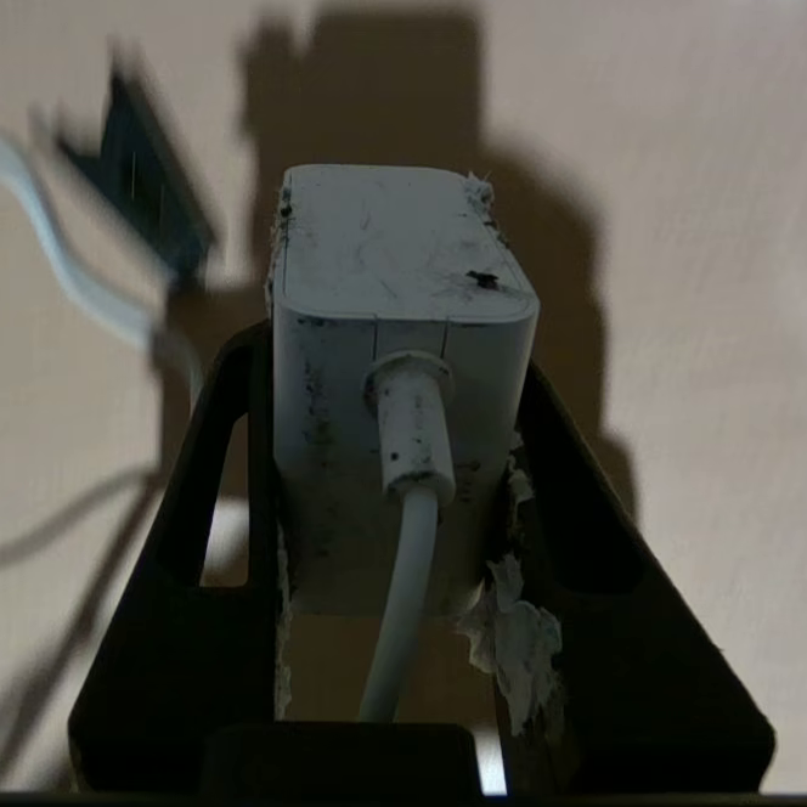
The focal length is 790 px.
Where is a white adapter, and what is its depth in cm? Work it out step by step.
Location: (401, 288)
Opposite edges: (275, 390), (520, 390)
Apparent size = 520 − 275 = 245 px
True size ≈ 2.9 cm
Distance from the camera = focal length × true size ÷ apparent size = 790 × 2.9 ÷ 245 = 9.4 cm
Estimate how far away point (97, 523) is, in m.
0.239
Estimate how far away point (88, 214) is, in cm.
21.9
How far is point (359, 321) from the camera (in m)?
0.086
